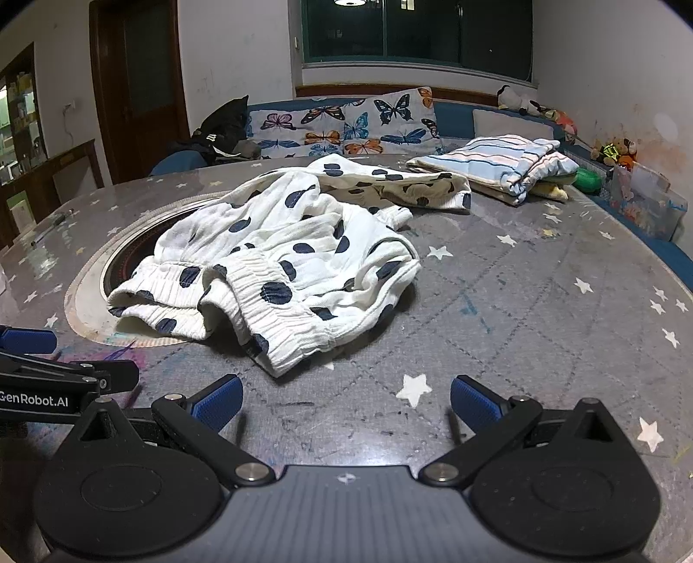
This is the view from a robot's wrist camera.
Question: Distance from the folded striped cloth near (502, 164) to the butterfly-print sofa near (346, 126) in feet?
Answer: Around 5.3 ft.

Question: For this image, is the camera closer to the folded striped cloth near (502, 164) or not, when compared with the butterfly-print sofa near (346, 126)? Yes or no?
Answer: yes

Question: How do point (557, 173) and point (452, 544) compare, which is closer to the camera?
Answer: point (452, 544)

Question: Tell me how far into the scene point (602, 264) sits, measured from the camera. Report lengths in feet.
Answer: It's 0.9 ft away.

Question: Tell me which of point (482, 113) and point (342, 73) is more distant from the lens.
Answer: It would be point (342, 73).

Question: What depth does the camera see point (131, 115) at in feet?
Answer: That's 6.1 ft.

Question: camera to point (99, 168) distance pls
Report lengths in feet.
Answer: Its depth is about 6.7 ft.

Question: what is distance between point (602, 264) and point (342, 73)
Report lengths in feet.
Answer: Estimated: 8.6 ft.

